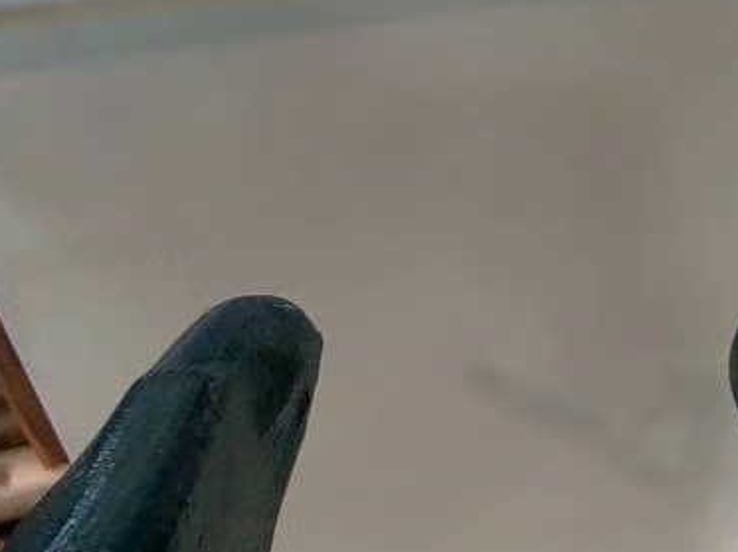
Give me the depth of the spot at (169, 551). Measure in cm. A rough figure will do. 6 cm
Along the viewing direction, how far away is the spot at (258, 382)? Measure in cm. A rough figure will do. 9 cm
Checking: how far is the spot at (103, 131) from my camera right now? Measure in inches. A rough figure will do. 15 in
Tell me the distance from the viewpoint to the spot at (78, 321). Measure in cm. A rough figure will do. 44 cm
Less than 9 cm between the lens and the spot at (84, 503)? Yes
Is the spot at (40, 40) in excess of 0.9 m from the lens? No
